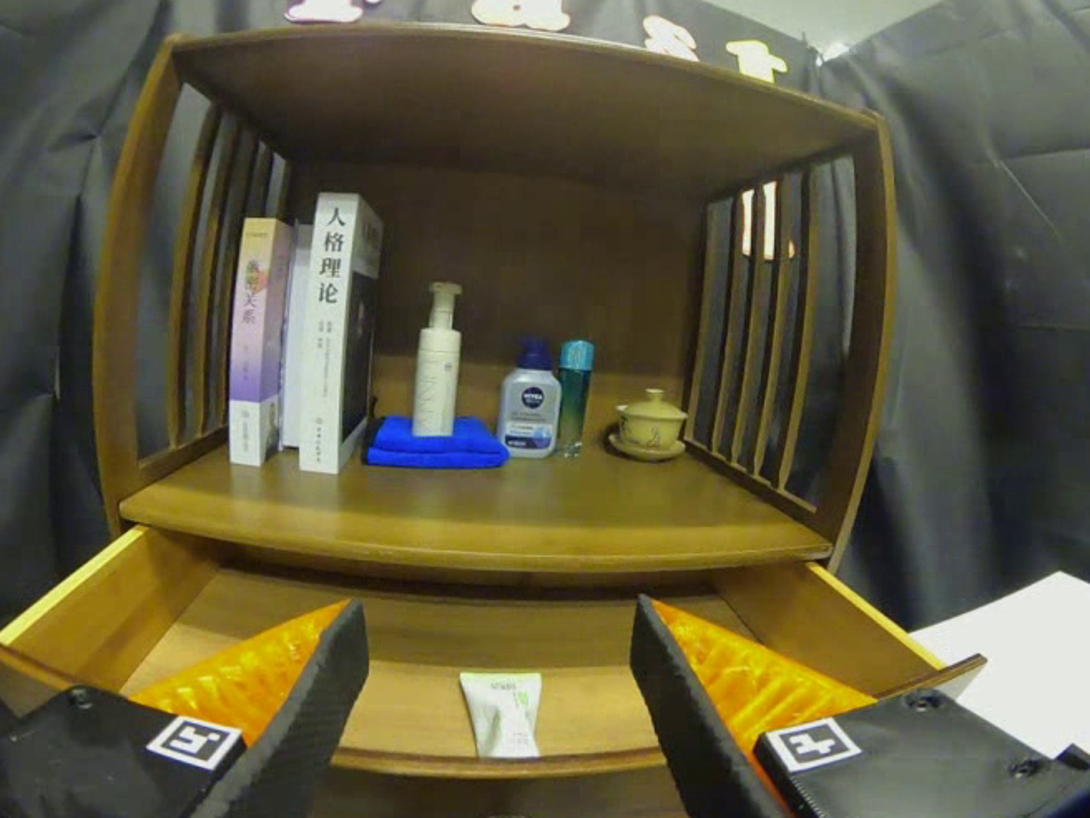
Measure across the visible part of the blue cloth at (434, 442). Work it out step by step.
Real span ≈ 12.3 cm
Opposite edges: (371, 441), (502, 444)
Span in the image = √((502 - 371)² + (444 - 441)²) = 131 px
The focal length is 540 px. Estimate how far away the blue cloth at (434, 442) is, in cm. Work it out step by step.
Depth = focal length × real span / span in the image = 540 × 12.3 / 131 = 50.7 cm
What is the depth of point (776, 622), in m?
0.367
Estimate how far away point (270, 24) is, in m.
0.801
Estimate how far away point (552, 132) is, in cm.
47.2
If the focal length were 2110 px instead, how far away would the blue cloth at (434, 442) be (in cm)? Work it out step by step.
Depth = focal length × real span / span in the image = 2110 × 12.3 / 131 = 198.1 cm
